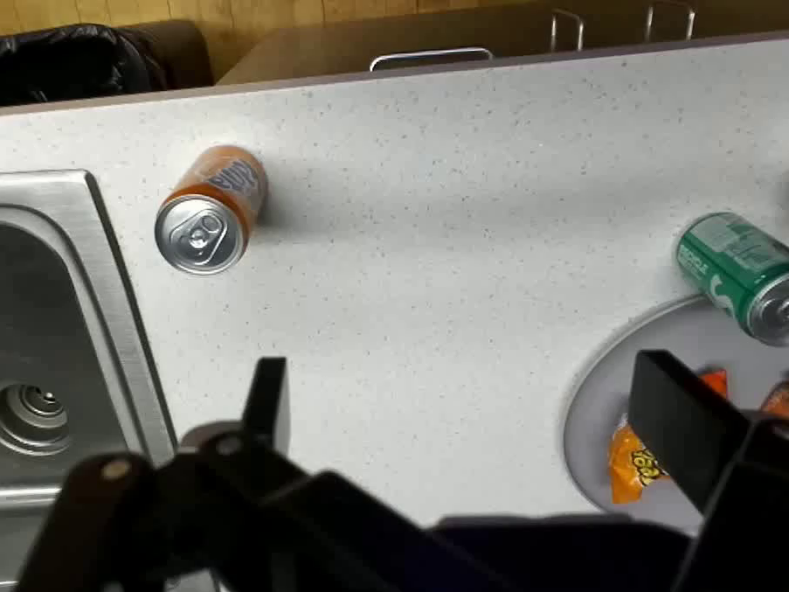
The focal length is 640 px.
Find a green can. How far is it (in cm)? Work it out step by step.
Location: (758, 275)
Endpoints: (729, 314), (781, 242)
Size in the image = √((781 − 729)² + (314 − 242)²) = 89 px
True size ≈ 5.6 cm
Distance from the camera = focal length × true size / size in the image = 640 × 5.6 / 89 = 40.3 cm
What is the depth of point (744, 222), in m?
0.452
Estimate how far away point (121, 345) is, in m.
0.539
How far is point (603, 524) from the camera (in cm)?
9.7
